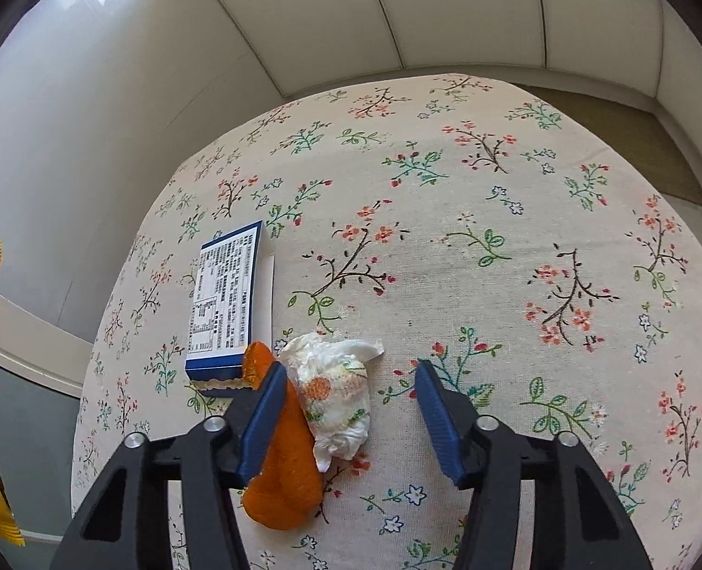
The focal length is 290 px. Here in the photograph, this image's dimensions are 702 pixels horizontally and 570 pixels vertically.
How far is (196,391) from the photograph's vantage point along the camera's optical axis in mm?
161

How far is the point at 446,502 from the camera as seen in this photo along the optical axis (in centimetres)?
9.1

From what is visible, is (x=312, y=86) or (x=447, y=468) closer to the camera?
(x=447, y=468)

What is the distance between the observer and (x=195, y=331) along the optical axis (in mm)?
158

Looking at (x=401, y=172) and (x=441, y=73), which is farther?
(x=441, y=73)

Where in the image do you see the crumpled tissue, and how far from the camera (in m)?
[335,392], 0.106 m

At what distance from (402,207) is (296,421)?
0.124 m

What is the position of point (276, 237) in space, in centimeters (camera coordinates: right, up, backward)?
(-4.9, 3.1, -18.3)

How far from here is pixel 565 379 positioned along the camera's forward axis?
9.5 centimetres

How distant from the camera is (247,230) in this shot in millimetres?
172

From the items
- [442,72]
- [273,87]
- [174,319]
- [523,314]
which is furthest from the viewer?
[273,87]

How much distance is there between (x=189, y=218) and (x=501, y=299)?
268 mm

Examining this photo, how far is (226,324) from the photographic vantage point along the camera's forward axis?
0.149 metres

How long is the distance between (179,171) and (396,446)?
428mm

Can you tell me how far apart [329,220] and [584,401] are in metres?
0.169

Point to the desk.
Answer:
[497,269]

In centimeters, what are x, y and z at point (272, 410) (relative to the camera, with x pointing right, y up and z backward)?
(-2.8, -4.5, -9.4)

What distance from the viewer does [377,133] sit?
19.7 centimetres

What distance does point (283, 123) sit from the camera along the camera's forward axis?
25.0cm

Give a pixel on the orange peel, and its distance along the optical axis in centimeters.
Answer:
[282,478], 9.5 centimeters
